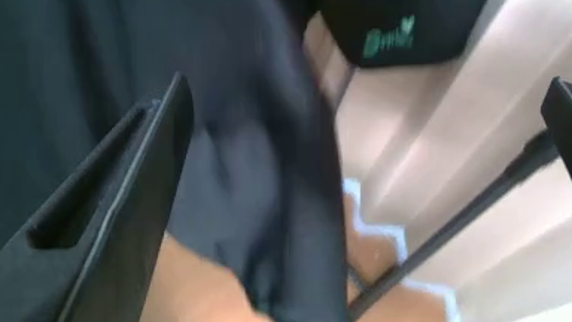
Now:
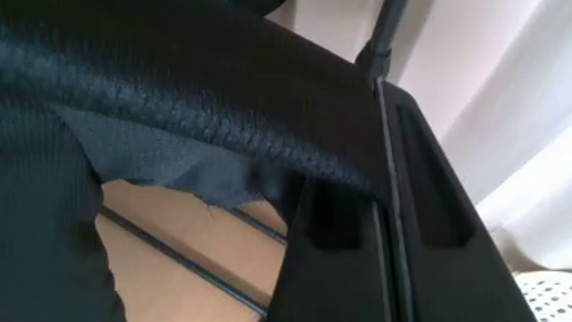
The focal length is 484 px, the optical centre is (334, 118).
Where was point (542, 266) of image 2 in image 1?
out of view
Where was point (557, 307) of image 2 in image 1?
out of view
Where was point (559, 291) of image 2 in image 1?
out of view
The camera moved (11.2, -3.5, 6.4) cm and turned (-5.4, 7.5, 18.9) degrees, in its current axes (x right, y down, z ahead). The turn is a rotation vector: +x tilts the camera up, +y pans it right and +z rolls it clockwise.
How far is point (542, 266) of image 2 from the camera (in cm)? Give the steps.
In image 1: out of view, so can't triangulate
Depth by eye ≈ 96.4 cm
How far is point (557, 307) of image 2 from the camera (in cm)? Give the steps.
In image 1: out of view, so can't triangulate
Depth by eye ≈ 100.1 cm
